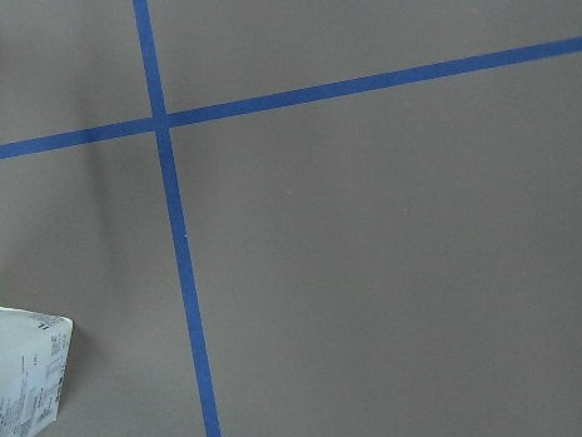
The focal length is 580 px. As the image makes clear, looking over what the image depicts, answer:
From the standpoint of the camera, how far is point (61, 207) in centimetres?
40.8

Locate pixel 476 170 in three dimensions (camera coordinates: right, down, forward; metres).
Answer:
(0.128, -0.033, 0.404)

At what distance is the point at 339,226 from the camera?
0.41m

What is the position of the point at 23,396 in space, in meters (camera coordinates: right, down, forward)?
(-0.158, 0.105, 0.343)

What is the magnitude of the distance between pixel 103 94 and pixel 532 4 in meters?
0.31

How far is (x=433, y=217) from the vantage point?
0.41 meters

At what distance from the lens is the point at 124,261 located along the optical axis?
0.41m

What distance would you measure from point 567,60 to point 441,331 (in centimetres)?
20.7

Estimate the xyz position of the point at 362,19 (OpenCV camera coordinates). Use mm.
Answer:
(50, -139, 405)

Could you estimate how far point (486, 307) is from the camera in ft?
1.33

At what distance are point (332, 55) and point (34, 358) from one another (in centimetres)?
27.6

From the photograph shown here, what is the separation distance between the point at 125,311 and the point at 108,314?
0.01 m

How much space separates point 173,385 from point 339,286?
135 mm

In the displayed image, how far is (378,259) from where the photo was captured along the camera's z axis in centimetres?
40.6

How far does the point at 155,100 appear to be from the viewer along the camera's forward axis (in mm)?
407

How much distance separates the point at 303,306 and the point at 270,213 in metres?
0.07

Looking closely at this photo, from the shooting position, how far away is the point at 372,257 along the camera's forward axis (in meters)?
0.41

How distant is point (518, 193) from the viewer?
15.91 inches
